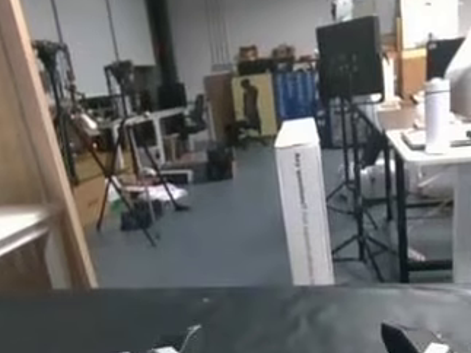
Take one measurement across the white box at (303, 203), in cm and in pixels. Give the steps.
True size ≈ 10.5 cm
Edges: (283, 206), (323, 201)
Apparent size = √((323 - 283)² + (206 - 201)²) = 40 px
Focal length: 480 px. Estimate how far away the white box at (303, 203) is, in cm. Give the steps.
Depth = focal length · true size / apparent size = 480 · 10.5 / 40 = 126.0 cm
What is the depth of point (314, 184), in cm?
123.1
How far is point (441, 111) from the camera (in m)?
1.262
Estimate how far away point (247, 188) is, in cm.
484.8
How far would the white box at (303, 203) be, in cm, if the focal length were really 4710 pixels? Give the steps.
Depth = focal length · true size / apparent size = 4710 · 10.5 / 40 = 1236.4 cm
